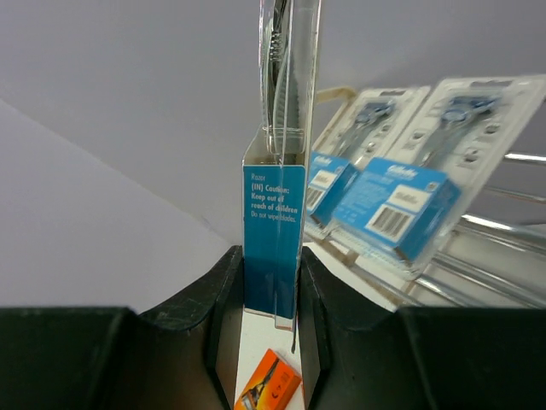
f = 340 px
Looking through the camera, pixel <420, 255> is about 25 cm away.
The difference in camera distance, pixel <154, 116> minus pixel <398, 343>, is 61 cm.
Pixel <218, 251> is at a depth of 105 cm.
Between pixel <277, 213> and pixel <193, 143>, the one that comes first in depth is pixel <277, 213>.
